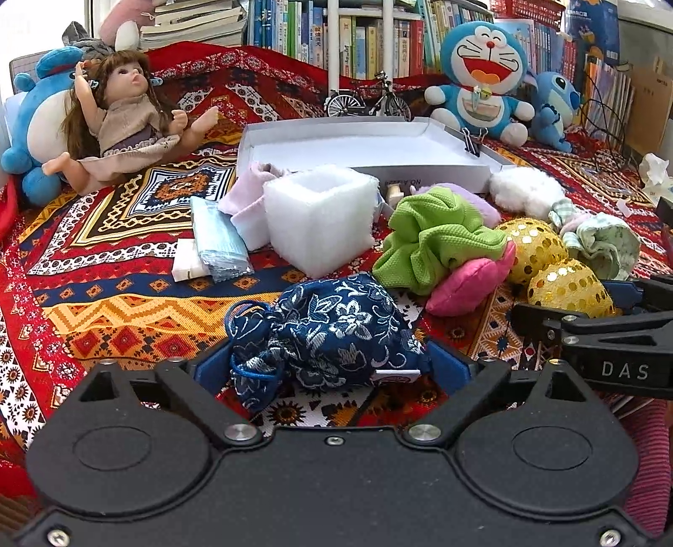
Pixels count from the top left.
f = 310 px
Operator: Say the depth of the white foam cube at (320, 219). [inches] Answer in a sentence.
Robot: The white foam cube at (320, 219) appears at a camera distance of 7.2 in.
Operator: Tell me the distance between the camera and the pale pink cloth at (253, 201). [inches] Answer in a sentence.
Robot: Along the camera's viewing axis, the pale pink cloth at (253, 201) is 8.6 in out.
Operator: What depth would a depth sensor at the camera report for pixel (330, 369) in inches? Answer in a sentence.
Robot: In this image, the depth of pixel (330, 369) is roughly 5.1 in.
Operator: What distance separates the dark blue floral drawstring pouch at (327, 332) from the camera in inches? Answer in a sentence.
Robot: The dark blue floral drawstring pouch at (327, 332) lies at roughly 5.1 in from the camera.
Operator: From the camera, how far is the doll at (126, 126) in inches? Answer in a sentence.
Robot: From where the picture was taken, the doll at (126, 126) is about 12.7 in away.
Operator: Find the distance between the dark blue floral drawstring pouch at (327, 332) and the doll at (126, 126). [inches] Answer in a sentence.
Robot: In the real scene, the dark blue floral drawstring pouch at (327, 332) and the doll at (126, 126) are separated by 15.6 in, point to point.
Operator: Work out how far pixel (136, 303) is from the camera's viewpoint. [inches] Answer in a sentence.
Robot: Pixel (136, 303) appears at a camera distance of 7.0 in.
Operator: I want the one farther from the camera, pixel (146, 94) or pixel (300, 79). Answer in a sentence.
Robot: In terms of distance to the camera, between pixel (146, 94) and pixel (300, 79) the larger belongs to pixel (300, 79).
